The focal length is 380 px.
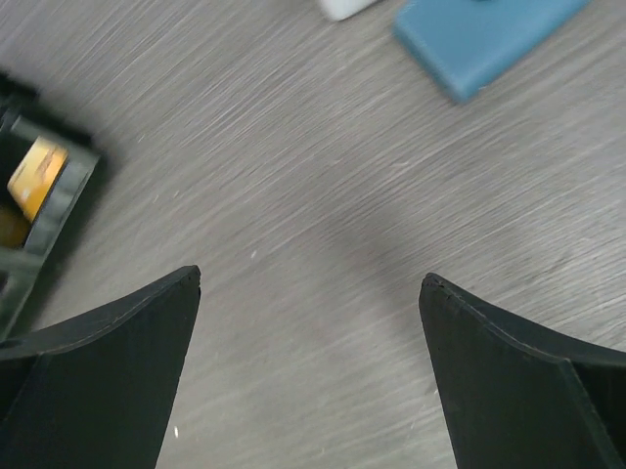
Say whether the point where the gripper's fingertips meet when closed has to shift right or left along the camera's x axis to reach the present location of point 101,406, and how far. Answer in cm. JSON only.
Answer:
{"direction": "left", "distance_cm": 4.4}

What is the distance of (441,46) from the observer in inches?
9.36

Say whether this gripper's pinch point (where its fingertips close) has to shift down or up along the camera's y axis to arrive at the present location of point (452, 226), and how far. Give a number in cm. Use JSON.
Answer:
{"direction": "up", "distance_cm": 2.3}

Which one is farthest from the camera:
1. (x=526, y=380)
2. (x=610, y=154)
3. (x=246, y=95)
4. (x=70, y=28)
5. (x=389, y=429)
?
(x=70, y=28)

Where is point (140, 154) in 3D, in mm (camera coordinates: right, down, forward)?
(-156, -71, 342)

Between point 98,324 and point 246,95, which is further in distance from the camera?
point 246,95

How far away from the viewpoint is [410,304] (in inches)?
10.32

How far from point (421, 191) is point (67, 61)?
36.6cm

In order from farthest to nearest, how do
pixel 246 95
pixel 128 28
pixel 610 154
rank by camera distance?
pixel 128 28 → pixel 246 95 → pixel 610 154

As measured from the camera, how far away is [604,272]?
22.5cm

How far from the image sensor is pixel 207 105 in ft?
1.044

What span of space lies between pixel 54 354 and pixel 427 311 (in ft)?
0.371

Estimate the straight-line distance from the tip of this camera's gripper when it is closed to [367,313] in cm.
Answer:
13.5

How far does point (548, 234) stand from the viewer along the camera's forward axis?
0.771 ft

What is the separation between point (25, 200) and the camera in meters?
0.364

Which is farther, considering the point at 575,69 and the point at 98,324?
the point at 575,69

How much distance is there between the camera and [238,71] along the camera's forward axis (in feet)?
1.014

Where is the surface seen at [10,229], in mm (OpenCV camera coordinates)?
(-286, -5, 356)

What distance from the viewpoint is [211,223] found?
1.035ft

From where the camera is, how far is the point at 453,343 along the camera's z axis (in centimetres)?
11.5

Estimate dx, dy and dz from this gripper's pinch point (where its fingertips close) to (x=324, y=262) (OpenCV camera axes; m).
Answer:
(0.010, 0.003, 0.133)

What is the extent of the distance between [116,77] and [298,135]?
196mm

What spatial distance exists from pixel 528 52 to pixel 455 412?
0.230 meters

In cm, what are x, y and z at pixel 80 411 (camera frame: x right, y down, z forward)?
(-4.7, 3.6, 7.6)

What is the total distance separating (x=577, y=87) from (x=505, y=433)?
230 mm

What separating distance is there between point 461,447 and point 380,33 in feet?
0.853

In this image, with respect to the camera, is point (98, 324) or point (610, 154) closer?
point (98, 324)
